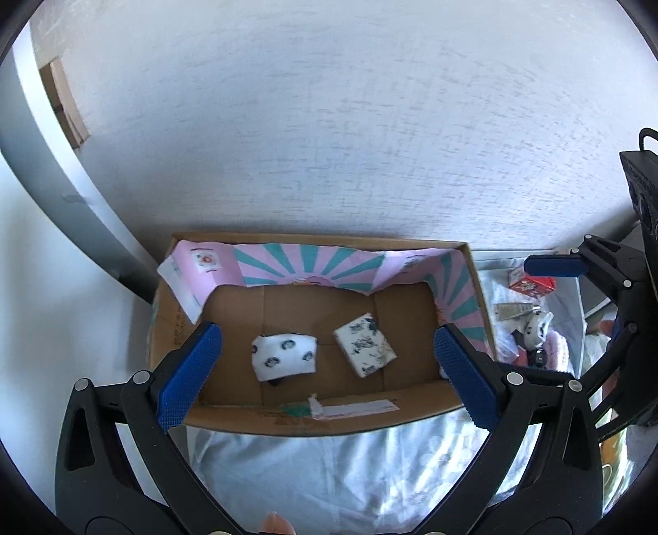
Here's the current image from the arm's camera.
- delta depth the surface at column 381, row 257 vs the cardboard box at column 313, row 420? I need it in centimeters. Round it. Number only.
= 7
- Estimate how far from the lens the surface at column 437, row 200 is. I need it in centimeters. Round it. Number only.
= 25
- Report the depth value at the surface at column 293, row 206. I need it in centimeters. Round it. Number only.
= 25
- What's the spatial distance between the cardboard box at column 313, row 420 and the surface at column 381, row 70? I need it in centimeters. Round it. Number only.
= 27
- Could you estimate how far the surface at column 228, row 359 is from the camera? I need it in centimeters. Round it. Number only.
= 29
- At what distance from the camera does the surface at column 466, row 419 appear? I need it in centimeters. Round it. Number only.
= 29
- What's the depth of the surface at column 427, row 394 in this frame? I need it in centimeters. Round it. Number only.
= 24
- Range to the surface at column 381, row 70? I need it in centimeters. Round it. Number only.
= 13
